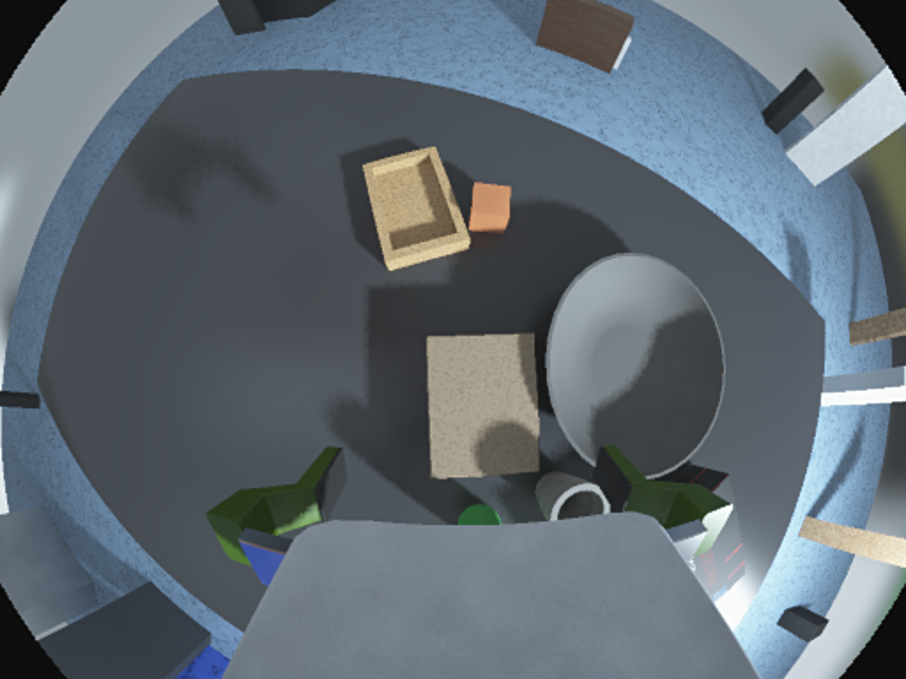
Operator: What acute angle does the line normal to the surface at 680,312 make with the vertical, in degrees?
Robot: 44
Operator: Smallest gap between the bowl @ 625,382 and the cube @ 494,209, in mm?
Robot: 75
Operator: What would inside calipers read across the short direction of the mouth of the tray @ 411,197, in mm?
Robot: 57
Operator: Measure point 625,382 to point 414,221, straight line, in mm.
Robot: 242
